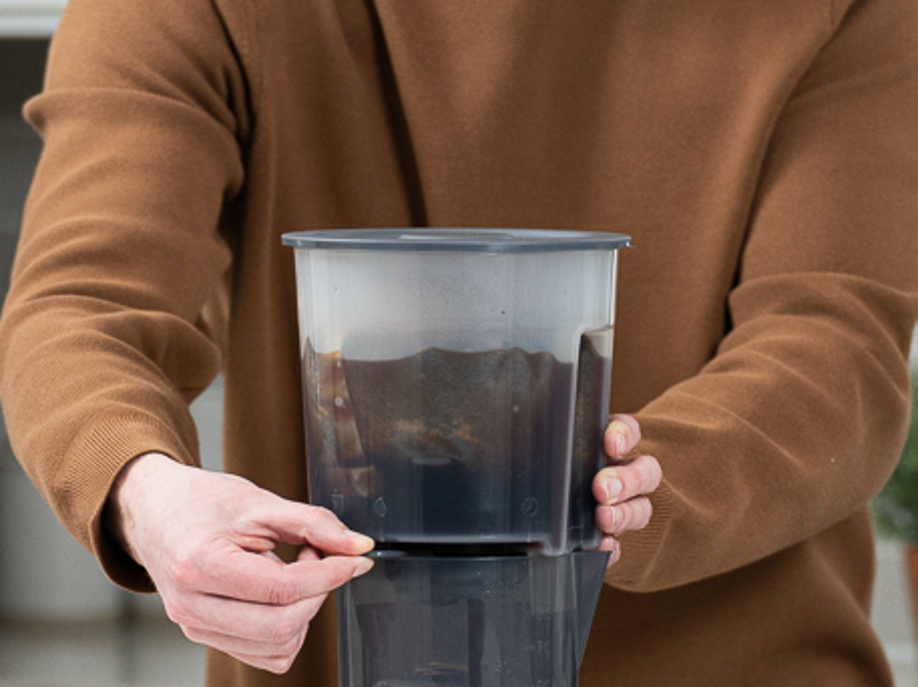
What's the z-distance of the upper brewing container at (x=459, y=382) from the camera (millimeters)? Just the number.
1205

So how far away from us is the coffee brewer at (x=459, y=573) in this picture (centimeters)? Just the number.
123.3

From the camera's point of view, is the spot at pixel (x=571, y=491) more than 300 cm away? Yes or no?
No.

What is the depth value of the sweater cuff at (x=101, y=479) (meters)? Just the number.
1.269

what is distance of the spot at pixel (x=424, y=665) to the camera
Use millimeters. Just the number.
1245

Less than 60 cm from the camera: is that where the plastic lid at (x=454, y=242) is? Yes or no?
No.

